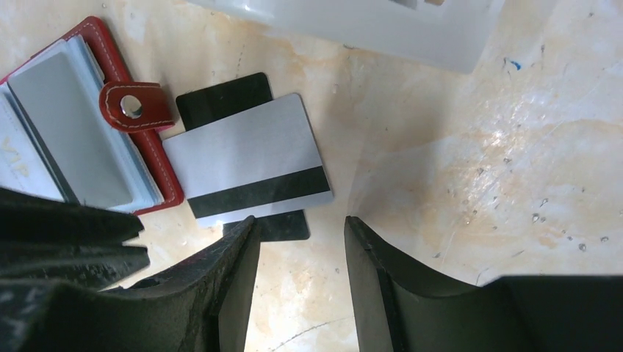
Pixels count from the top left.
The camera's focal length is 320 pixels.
- Estimate how far the red card holder located at x=154, y=120 sits to the left or right of the gripper tips.
- left: 6.8cm
- What is the forward (approach-axis) distance from the jaw tips to the red card holder located at x=154, y=120?
- 3.3cm
